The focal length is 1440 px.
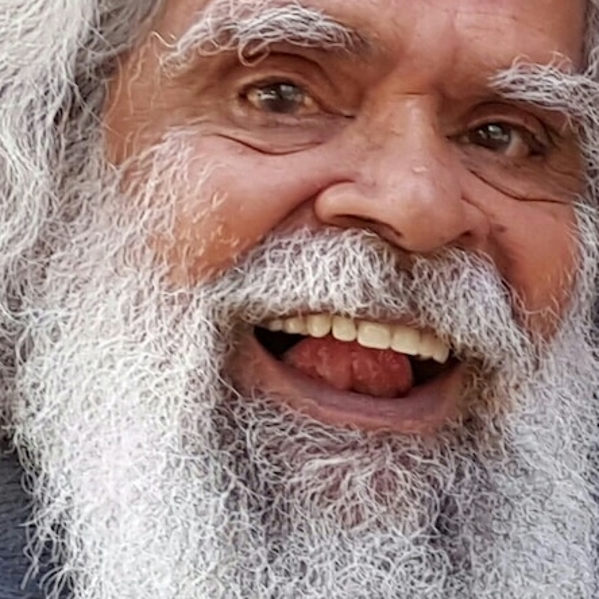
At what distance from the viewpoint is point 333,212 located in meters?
1.38

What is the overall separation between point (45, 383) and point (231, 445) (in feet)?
0.71

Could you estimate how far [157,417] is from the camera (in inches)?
56.4

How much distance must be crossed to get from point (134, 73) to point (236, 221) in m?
0.21

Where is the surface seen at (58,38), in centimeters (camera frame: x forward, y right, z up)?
(146, -25, 27)

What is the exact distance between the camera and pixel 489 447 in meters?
1.52

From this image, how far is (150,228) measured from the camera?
145 cm

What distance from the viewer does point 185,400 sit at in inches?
55.9

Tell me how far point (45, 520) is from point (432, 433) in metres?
0.39

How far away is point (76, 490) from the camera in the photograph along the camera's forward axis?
144cm

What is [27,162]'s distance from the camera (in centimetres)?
148

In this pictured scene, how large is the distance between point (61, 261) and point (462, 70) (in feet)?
1.52

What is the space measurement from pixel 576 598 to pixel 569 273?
36cm

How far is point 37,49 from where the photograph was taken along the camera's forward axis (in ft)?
4.82

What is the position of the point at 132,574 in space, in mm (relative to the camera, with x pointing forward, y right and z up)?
(1393, -161, -264)

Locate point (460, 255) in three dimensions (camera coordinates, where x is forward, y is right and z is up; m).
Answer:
(1.43, 0.16, 0.04)

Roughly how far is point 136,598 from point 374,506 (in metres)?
0.24

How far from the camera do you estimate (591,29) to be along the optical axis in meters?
1.62
